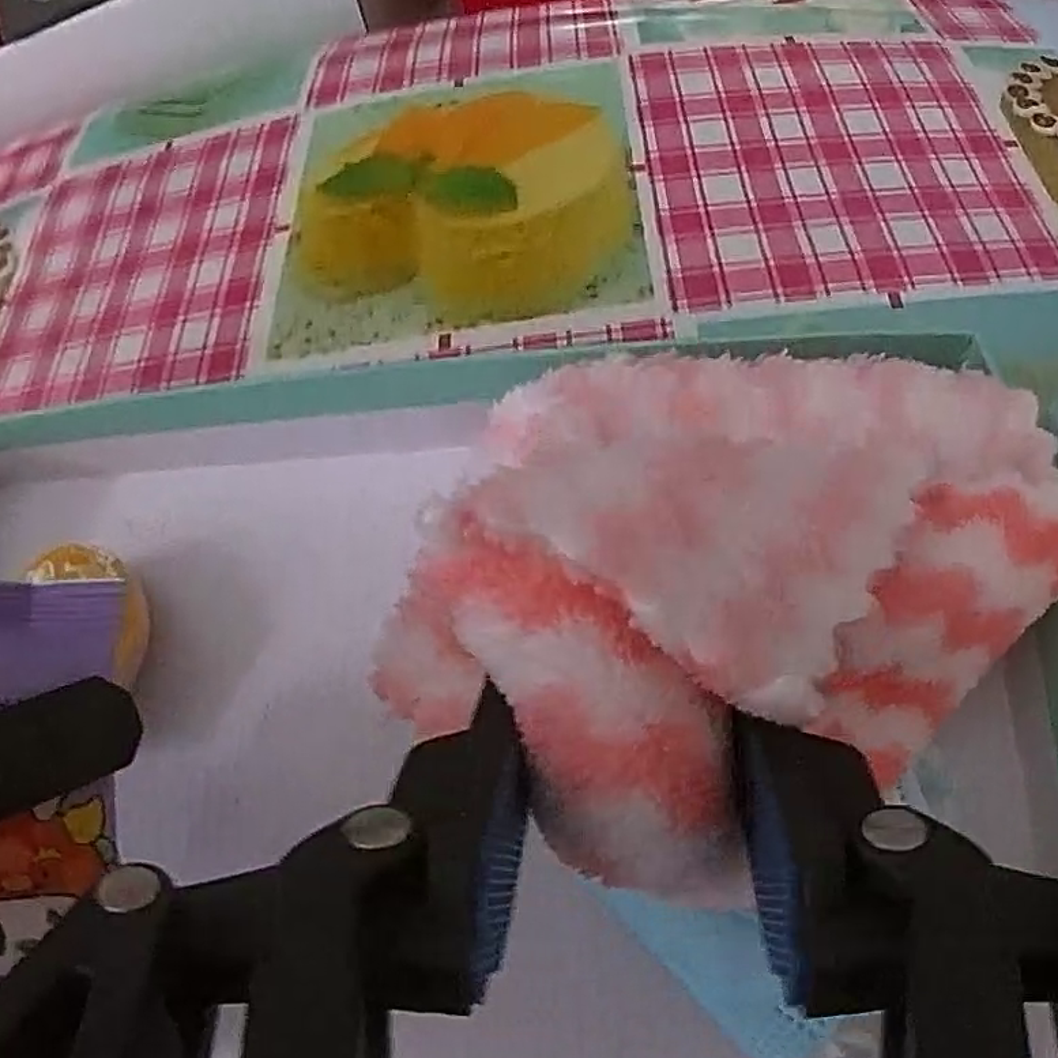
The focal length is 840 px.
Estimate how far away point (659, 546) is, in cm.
11.5
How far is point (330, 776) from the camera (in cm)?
16.3
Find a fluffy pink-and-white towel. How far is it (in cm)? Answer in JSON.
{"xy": [720, 554], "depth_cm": 11.6}
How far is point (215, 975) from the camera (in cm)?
6.2
